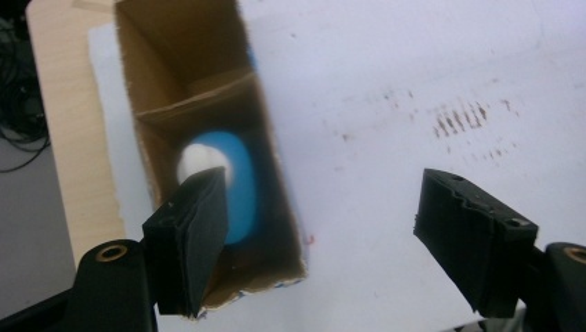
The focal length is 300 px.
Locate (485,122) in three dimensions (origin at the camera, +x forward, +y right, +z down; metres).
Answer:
(0.382, 0.247, -0.056)

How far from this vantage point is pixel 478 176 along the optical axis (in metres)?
0.374

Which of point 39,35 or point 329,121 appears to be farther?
point 39,35

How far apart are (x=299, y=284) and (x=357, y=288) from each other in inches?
2.77

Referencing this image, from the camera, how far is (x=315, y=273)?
14.34 inches

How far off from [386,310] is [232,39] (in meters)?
0.361

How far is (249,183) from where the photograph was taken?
8.42 inches

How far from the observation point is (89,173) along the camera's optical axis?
0.408 metres

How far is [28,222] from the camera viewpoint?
3.578 ft

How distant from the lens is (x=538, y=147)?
0.376 metres

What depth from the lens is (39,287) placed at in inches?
41.57

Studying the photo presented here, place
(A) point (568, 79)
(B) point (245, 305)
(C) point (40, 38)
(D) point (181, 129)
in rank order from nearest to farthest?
(D) point (181, 129) < (B) point (245, 305) < (A) point (568, 79) < (C) point (40, 38)

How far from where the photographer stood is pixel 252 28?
40.7 cm

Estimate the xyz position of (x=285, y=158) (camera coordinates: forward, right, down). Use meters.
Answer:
(0.382, -0.010, -0.010)

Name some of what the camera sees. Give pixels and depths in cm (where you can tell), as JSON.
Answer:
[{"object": "bottle", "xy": [237, 172], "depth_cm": 20.9}, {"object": "box", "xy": [277, 228]}]

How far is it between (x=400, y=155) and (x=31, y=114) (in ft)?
4.477

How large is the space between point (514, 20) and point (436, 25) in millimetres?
105

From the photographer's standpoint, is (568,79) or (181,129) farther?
(568,79)
